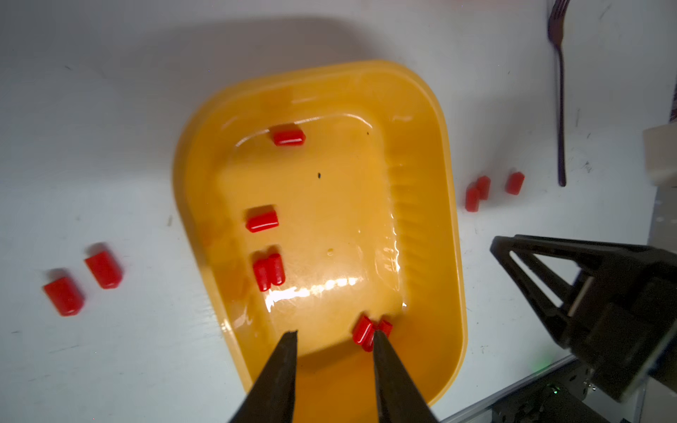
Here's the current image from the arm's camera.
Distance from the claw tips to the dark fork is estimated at 14 inches.
